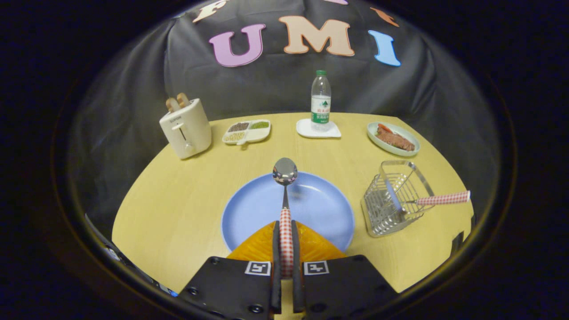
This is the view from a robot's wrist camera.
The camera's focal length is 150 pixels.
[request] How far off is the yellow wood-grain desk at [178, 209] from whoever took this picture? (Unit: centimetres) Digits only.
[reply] 24.7
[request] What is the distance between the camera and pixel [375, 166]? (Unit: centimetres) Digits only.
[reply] 32.8
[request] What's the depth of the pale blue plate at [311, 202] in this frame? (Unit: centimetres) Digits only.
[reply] 25.4
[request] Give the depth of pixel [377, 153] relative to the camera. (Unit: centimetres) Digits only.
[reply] 37.1
